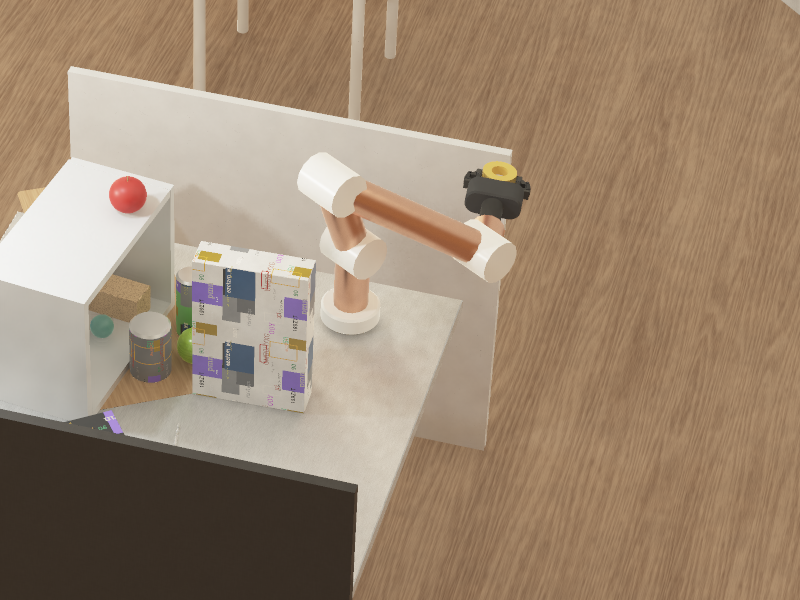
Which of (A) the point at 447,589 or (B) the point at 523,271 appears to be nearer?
(A) the point at 447,589

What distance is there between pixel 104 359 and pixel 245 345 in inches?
11.50

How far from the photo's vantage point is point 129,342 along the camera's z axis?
487.6cm

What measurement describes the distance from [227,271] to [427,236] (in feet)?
1.325

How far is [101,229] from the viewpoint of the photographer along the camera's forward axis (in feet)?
15.723

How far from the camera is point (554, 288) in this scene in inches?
244.34

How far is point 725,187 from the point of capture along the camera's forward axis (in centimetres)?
652.7

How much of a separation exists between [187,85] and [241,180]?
1.294 m

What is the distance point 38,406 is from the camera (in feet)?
15.833

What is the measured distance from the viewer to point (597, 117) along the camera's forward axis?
6.721 metres

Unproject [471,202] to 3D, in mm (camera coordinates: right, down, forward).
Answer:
(132, -180, 5106)

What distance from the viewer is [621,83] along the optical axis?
6.837 meters

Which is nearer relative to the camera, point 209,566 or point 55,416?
point 209,566

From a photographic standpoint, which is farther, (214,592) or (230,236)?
(230,236)

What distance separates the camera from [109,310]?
197.03 inches

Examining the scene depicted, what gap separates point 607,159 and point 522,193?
1499mm

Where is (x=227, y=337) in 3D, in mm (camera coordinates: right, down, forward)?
(-298, 65, 4787)
